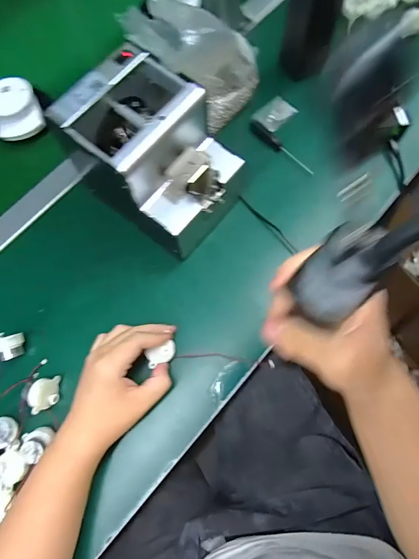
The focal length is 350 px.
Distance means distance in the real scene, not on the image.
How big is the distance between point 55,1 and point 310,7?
608mm

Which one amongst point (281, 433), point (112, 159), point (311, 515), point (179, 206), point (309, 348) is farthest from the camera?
point (281, 433)

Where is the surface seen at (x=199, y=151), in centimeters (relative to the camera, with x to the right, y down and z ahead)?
(-1.1, -14.3, 39.7)

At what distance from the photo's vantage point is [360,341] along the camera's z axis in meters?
0.25

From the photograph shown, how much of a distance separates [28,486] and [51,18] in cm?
88.8

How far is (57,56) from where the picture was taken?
2.666ft

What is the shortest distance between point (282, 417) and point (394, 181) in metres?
0.38

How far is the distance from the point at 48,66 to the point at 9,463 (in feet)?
2.72

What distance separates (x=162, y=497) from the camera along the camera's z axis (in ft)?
1.69

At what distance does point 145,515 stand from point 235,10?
2.364ft

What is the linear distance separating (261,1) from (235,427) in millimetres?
680

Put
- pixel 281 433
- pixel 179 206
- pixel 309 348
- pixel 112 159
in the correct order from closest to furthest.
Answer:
1. pixel 309 348
2. pixel 112 159
3. pixel 179 206
4. pixel 281 433

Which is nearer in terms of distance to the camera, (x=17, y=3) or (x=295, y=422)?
(x=295, y=422)

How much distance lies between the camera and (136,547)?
48.3cm

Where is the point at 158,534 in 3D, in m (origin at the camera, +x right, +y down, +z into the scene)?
(-0.071, 0.354, 0.493)

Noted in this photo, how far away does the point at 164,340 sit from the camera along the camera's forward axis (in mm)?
394

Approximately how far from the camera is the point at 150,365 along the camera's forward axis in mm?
394

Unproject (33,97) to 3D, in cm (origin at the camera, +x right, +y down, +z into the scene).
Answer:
(-24.6, -25.4, 49.5)

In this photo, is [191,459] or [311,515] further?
[191,459]

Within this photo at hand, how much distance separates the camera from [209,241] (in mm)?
463

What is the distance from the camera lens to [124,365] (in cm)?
35.8

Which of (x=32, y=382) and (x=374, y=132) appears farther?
(x=374, y=132)

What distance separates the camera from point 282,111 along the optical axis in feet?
1.69
